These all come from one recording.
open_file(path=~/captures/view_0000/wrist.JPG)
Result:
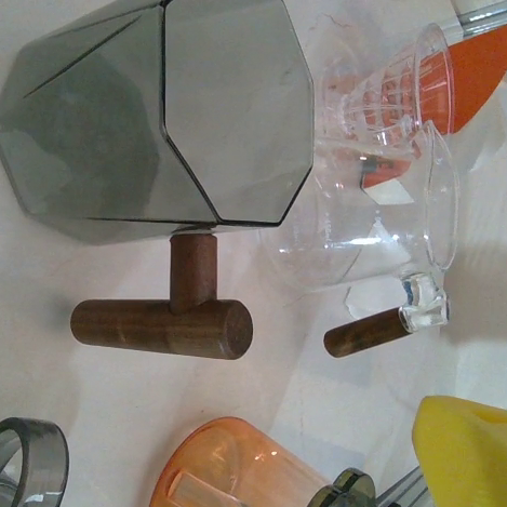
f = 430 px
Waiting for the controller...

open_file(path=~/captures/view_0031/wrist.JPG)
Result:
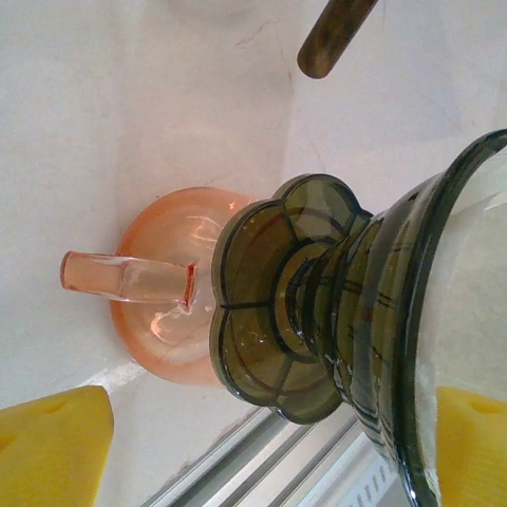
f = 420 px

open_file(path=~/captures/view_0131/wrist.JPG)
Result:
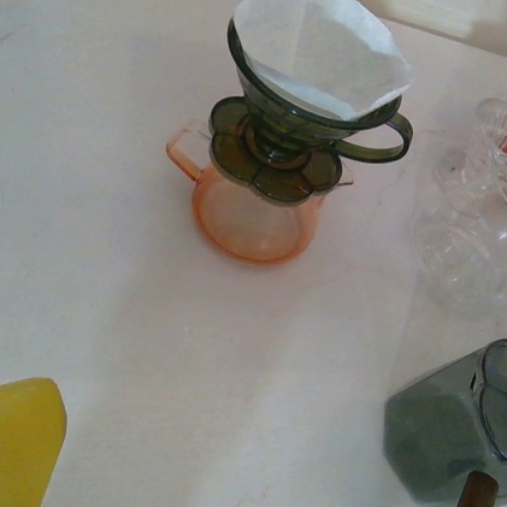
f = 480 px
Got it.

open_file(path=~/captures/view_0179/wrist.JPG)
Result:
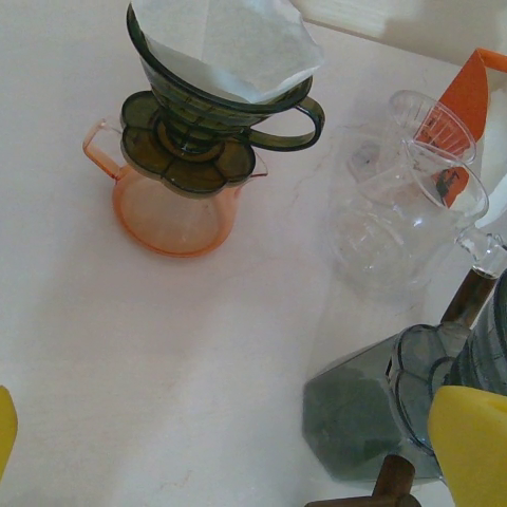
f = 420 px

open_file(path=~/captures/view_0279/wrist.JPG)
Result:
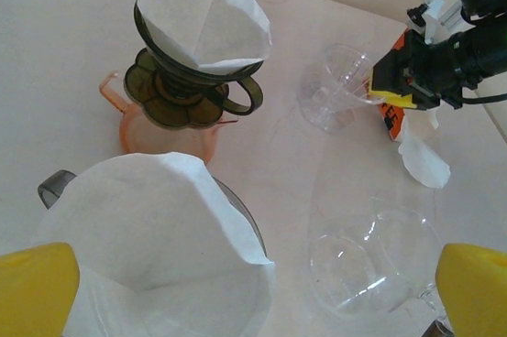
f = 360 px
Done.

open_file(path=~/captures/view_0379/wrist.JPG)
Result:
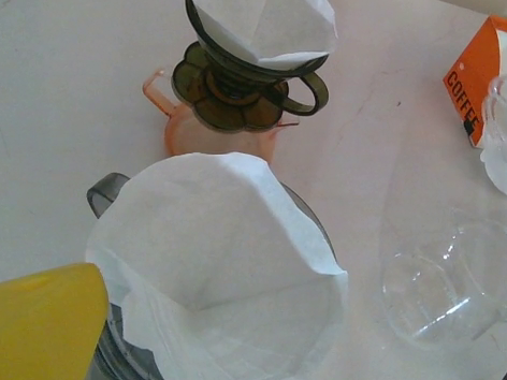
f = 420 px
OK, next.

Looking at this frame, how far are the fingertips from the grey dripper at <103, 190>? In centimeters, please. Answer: 12.5 centimetres in a straight line.
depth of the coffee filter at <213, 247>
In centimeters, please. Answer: The depth is 20.4 centimetres.
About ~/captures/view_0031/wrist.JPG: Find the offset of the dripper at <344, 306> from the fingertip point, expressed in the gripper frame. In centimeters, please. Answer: Move the gripper 2.0 centimetres right, 1.3 centimetres up and 2.2 centimetres forward.
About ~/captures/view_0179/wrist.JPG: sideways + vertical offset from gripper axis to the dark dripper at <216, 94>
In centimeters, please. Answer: The move is 0.3 centimetres left and 5.4 centimetres up.
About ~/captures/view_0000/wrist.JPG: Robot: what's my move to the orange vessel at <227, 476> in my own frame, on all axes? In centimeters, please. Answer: The orange vessel at <227, 476> is 1.9 centimetres right, 18.2 centimetres down and 12.3 centimetres forward.
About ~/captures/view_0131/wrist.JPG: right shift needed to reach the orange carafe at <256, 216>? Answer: no
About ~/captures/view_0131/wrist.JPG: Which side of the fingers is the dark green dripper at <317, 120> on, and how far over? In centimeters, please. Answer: 0.9 centimetres right or so.
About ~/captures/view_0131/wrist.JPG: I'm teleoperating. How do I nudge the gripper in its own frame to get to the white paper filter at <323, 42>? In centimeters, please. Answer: 1.5 centimetres right, 4.9 centimetres up and 23.0 centimetres forward, relative to the hand.
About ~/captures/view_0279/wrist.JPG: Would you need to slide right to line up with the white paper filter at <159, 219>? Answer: no
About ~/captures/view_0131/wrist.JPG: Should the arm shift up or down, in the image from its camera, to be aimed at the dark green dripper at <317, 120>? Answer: Go up.
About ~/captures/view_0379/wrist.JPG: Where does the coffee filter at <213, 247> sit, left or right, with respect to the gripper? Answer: Left, I think.
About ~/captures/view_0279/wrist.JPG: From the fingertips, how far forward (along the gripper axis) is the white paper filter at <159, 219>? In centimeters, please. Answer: 8.0 centimetres.
